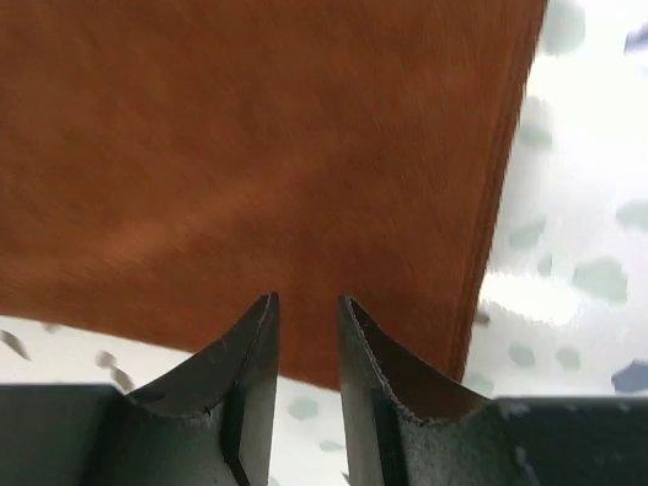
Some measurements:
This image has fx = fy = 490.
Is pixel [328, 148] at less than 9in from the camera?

Yes.

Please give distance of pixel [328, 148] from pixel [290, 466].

About 5.7in.

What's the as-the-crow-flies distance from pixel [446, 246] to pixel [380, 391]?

About 3.9in.

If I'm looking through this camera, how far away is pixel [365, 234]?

About 6.7in.

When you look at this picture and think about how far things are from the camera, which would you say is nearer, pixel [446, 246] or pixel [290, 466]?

Pixel [446, 246].

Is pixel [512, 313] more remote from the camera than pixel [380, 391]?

Yes.

